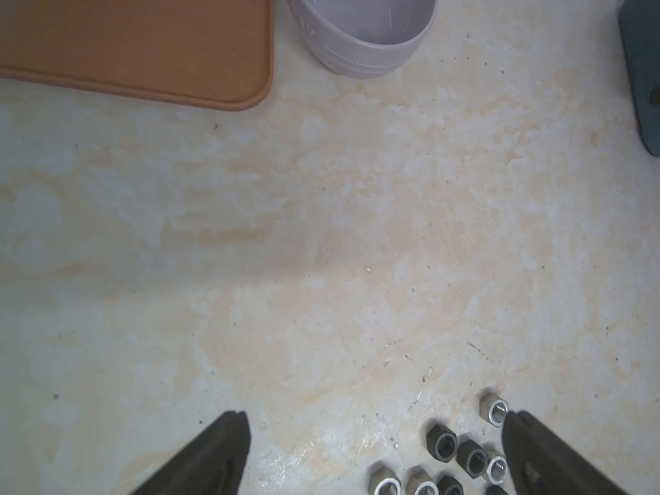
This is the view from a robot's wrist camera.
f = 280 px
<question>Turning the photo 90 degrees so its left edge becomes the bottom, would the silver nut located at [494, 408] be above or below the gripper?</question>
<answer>above</answer>
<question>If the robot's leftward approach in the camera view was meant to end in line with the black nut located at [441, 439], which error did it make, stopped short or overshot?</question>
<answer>overshot</answer>
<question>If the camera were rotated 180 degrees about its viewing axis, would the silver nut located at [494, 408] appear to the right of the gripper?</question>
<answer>no</answer>
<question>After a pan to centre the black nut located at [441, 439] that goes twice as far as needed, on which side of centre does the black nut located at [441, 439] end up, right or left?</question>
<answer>left</answer>
